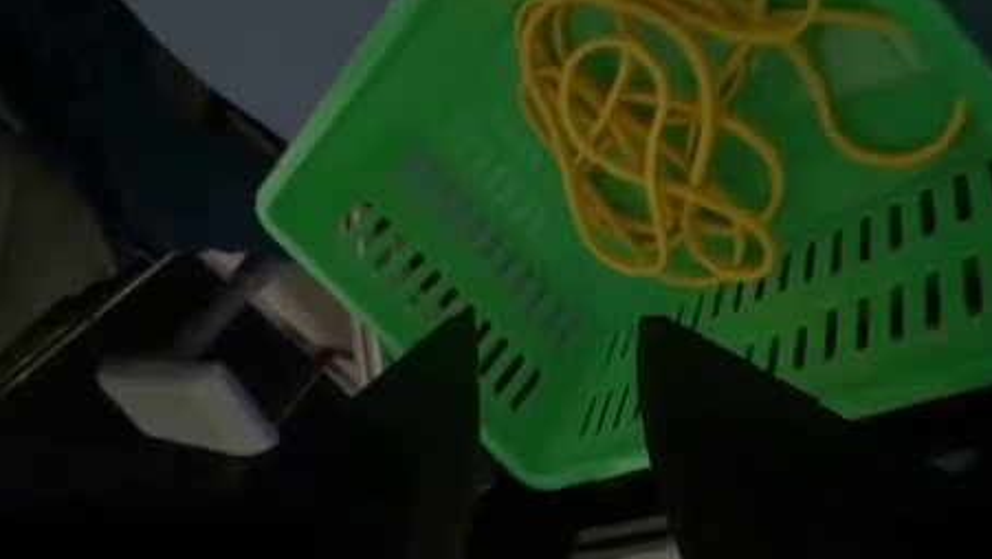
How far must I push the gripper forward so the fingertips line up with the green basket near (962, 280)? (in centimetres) About 2.2 cm
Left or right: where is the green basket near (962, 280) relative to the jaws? Right
